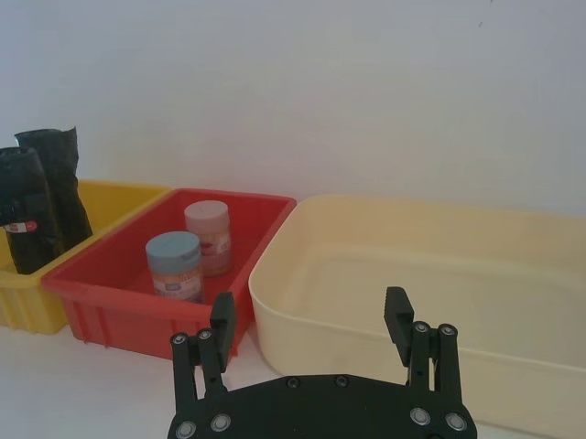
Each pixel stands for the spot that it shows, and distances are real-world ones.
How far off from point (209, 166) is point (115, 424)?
39.1cm

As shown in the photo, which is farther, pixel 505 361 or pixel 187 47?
pixel 187 47

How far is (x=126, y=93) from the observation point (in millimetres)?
559

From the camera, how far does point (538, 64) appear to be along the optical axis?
394mm

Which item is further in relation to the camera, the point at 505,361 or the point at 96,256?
the point at 96,256

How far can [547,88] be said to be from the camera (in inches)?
15.76

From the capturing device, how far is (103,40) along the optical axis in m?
0.52

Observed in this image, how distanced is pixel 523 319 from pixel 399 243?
16.4 centimetres

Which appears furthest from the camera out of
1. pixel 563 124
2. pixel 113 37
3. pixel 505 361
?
pixel 113 37

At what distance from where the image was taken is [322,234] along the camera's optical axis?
489 mm

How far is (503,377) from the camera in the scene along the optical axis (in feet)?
0.76

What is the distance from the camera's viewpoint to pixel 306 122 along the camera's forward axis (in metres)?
0.51

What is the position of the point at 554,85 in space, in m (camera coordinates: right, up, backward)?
(0.290, 0.150, -0.398)

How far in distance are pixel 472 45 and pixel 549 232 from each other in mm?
237

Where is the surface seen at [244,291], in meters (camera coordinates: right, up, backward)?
(-0.045, -0.065, -0.324)

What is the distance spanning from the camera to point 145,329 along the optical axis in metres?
0.31

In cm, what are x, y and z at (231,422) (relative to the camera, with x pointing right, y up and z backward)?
(-1.8, -5.7, -10.1)

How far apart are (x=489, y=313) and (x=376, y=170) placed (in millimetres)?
232

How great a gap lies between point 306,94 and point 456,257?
0.954 feet

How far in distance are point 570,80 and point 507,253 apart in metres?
0.20

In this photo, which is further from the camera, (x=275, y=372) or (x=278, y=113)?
(x=278, y=113)

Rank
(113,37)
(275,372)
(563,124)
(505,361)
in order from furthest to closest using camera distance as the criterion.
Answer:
(113,37), (563,124), (275,372), (505,361)

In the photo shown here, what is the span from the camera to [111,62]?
53.6cm
